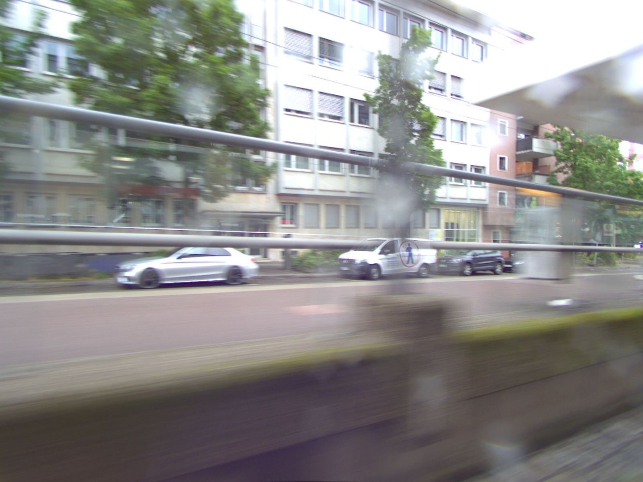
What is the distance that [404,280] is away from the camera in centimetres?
220

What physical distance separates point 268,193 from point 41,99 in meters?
21.4

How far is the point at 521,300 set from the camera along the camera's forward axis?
3463mm

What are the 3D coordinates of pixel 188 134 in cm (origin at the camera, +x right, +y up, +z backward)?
(-54, 42, -160)

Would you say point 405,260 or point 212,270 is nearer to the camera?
point 405,260

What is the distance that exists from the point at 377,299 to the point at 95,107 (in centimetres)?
259

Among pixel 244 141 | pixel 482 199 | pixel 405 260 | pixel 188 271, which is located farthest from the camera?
pixel 482 199

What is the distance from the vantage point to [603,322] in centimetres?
299

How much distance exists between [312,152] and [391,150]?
48 centimetres

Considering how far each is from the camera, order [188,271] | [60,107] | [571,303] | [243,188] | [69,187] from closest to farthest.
[60,107]
[69,187]
[571,303]
[188,271]
[243,188]

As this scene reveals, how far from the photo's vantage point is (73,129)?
127 cm

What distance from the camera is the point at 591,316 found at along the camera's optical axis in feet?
9.53

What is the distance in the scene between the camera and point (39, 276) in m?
13.0

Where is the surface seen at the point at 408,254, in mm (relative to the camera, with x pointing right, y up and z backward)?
(476, -71, -2168)

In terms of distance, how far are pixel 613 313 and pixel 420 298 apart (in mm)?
1436

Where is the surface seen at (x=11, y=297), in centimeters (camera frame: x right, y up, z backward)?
(-224, -39, -283)

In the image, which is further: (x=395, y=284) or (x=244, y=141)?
(x=395, y=284)

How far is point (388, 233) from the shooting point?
2.11 metres

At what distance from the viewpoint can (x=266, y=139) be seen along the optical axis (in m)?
1.75

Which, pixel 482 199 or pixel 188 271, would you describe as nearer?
pixel 188 271

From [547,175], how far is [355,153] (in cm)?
3336

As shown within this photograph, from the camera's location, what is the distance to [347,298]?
131 inches

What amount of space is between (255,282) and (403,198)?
7.36ft
